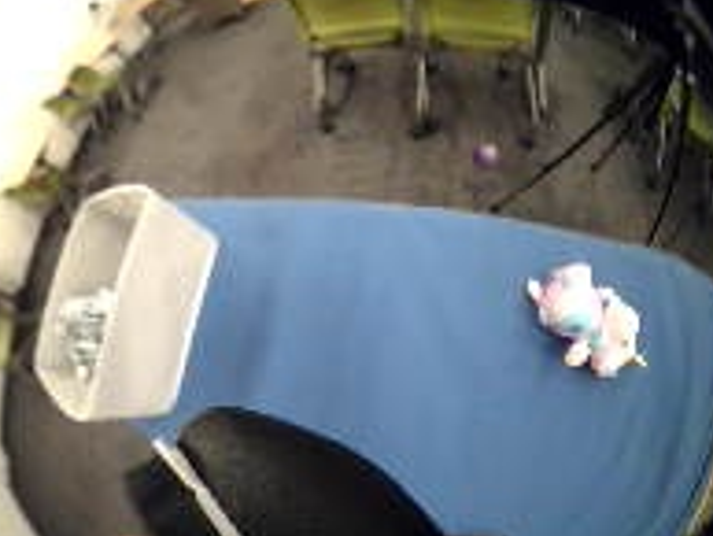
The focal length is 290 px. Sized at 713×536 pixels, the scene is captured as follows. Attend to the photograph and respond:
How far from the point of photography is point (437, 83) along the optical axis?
1.486m

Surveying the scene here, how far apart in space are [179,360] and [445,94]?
1713 mm

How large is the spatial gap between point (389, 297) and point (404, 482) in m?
0.244

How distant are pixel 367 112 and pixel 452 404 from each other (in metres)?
1.501

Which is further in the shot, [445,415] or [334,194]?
[334,194]

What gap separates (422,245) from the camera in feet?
1.395

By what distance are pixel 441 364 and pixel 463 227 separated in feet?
0.614

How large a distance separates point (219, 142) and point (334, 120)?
0.737m

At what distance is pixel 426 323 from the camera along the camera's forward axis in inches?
15.52

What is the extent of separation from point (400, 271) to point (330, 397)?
19.4cm

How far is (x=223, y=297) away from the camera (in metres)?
0.438

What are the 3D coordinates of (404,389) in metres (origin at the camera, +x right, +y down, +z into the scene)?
(0.069, 0.153, 0.371)

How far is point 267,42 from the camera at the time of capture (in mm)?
1864

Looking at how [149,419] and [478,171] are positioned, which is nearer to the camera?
[149,419]

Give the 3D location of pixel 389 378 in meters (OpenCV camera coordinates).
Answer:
(0.049, 0.141, 0.378)

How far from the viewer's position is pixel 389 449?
0.349 m

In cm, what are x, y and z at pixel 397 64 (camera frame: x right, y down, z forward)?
(34.3, -118.7, 157.0)

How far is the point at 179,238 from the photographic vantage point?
37.1 centimetres

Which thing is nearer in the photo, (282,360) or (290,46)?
(282,360)

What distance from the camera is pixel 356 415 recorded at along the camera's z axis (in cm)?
36.6

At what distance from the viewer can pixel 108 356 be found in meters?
0.260
